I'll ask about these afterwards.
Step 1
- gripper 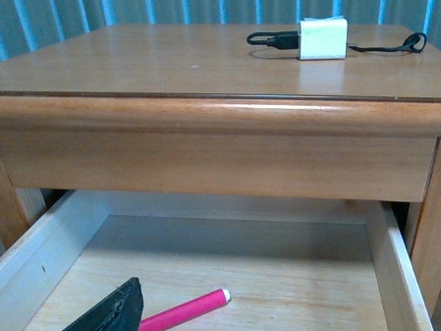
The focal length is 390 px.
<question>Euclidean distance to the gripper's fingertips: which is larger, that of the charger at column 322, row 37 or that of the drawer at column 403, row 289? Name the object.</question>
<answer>charger</answer>
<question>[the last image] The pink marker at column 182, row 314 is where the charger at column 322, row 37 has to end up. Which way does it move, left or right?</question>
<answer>left</answer>
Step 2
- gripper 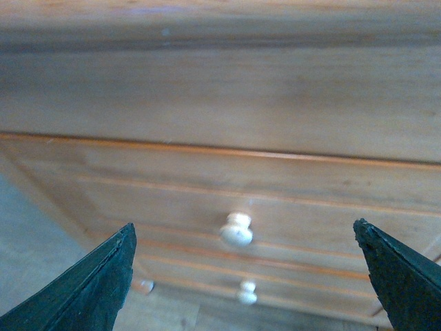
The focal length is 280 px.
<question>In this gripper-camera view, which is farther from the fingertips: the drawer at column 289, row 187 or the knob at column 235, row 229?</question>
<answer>knob</answer>
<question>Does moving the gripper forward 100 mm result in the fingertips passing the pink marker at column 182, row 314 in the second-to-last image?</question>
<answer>no</answer>
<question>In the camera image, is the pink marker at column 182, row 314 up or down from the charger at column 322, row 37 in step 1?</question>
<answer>down</answer>
